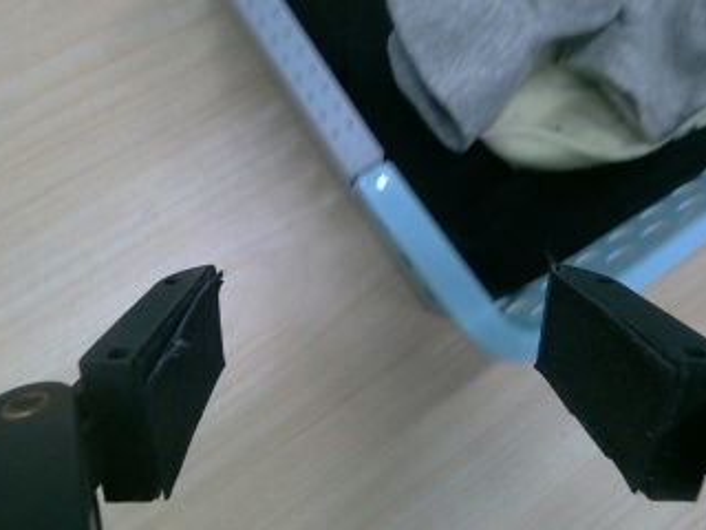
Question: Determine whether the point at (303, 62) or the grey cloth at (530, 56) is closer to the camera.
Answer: the point at (303, 62)

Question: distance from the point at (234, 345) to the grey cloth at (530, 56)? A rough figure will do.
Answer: 16 cm

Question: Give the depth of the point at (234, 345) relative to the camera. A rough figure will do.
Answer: 19 cm

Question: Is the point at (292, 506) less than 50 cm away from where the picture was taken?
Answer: yep

